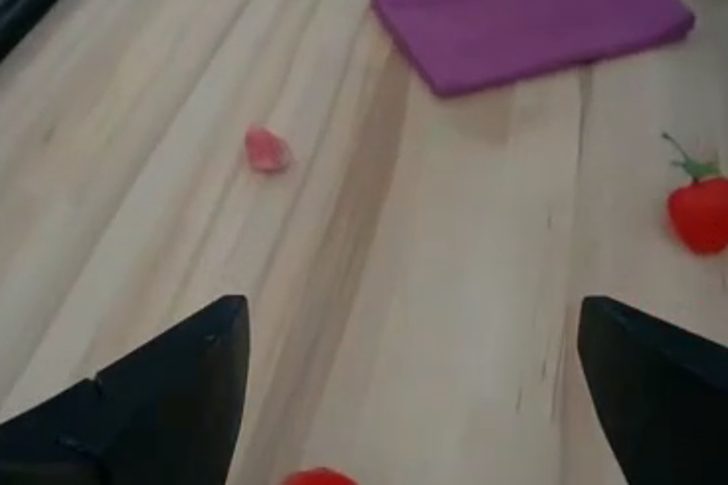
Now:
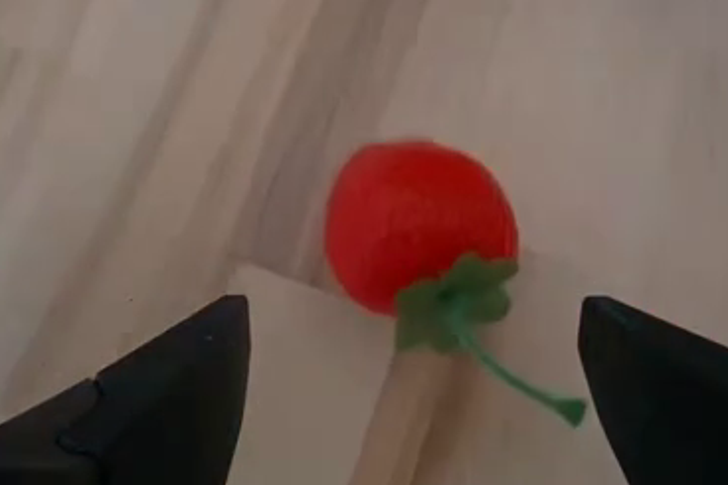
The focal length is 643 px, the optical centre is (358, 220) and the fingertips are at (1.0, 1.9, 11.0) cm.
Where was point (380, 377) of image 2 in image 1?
out of view
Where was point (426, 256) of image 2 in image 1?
out of view
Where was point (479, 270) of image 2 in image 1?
out of view
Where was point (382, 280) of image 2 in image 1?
out of view
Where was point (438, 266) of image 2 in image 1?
out of view
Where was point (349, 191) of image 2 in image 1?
out of view
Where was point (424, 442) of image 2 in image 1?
out of view
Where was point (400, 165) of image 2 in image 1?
[309, 483]
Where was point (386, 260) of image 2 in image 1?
out of view
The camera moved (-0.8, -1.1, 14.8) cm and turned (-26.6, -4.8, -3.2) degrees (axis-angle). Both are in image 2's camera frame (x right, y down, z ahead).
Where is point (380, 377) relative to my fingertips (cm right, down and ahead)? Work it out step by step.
In image 1: out of view, so can't triangulate
Depth by eye ≈ 14.9 cm
Right of the camera = (x - centre x) * depth / focal length = (380 - 358) * 14.9 / 643 = 0.5 cm
Down from the camera = (y - centre y) * depth / focal length = (377 - 220) * 14.9 / 643 = 3.6 cm
From the fingertips = (right, down, depth) - fingertips = (0.5, 3.6, 14.9) - (1.0, 1.9, 11.0) = (-0.5, 1.7, 3.9) cm
Would the fingertips close on that exact spot? no
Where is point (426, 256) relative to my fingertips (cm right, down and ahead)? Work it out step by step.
In image 1: out of view, so can't triangulate
Depth by eye ≈ 12.2 cm
Right of the camera = (x - centre x) * depth / focal length = (426 - 358) * 12.2 / 643 = 1.3 cm
Down from the camera = (y - centre y) * depth / focal length = (256 - 220) * 12.2 / 643 = 0.7 cm
From the fingertips = (right, down, depth) - fingertips = (1.3, 0.7, 12.2) - (1.0, 1.9, 11.0) = (0.3, -1.2, 1.2) cm
Would the fingertips close on that exact spot? no
